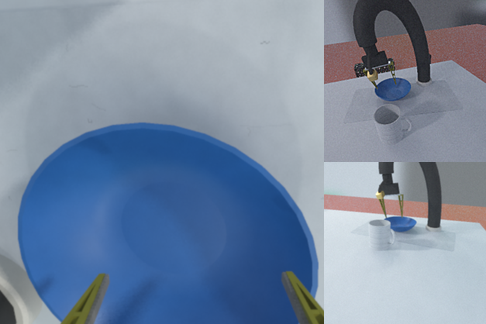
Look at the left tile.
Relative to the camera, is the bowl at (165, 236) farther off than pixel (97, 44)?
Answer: Yes.
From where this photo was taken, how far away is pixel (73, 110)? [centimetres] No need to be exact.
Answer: 21 cm.
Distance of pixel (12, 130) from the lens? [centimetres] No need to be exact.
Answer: 23 cm.
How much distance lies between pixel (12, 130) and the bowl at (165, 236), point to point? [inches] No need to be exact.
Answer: 5 in.
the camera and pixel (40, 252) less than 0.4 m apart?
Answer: Yes.
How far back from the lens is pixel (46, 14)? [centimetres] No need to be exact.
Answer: 19 cm.
